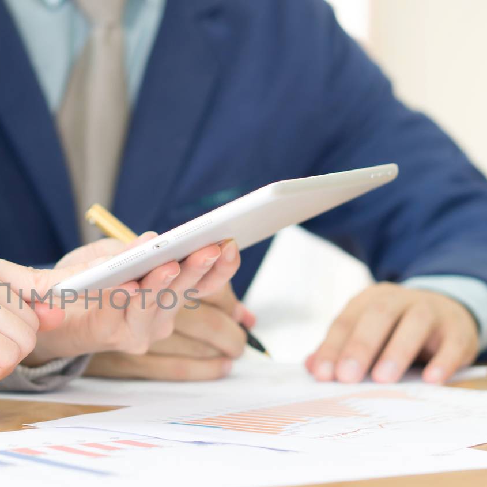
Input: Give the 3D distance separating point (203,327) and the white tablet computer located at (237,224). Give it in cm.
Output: approx. 23.2 centimetres
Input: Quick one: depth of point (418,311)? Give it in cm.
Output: approx. 95.1 centimetres
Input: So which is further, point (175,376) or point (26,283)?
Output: point (175,376)
